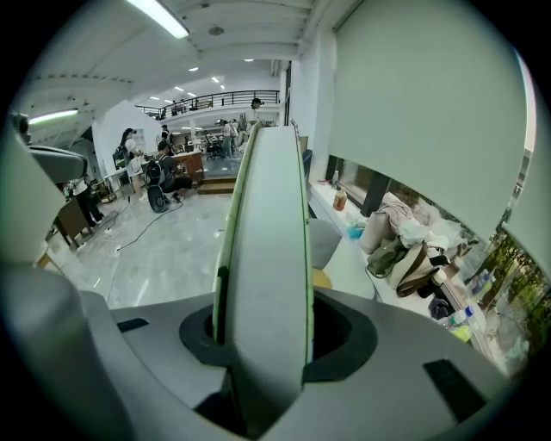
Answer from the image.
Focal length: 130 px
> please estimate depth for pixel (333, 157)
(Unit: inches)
Around 61.4 in
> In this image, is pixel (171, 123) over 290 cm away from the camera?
Yes
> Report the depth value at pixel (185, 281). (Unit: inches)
Around 34.8 in
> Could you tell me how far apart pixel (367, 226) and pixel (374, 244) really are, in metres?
Around 0.111 m
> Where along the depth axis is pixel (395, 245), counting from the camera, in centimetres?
Around 47.1 cm
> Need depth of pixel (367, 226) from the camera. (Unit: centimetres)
Around 63.9 cm
